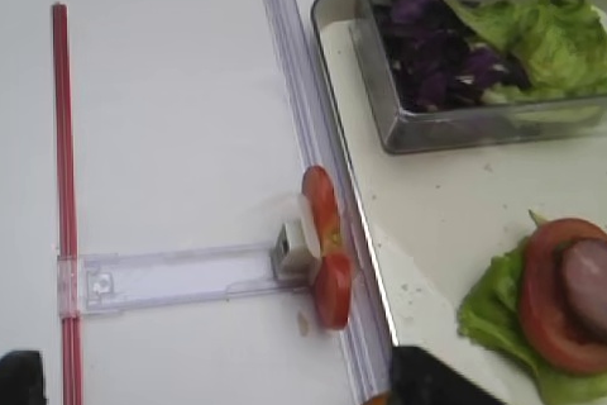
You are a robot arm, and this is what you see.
Would a left-to-right scan of this photo reach the red strip before the meat patty?
=> Yes
To put the meat patty at the image centre by sliding the object itself, should it move right or left?
=> Left
Would the NumPy slice img[:, img.shape[1] // 2:] include the lettuce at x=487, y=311?
=> Yes
Which direction should a lid resting on the red strip be shifted in the image to cover the lettuce instead, right or left?
=> Right
